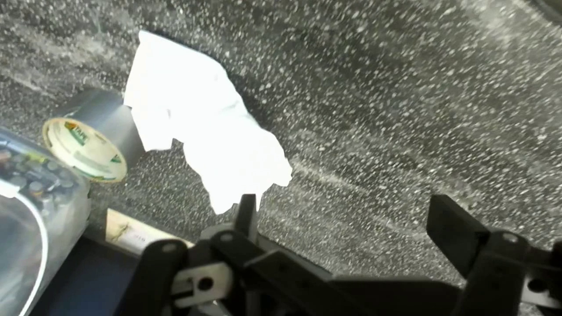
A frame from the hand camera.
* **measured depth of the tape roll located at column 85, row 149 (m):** 0.35
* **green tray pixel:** no green tray in view
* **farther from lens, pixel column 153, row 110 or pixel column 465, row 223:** pixel column 153, row 110
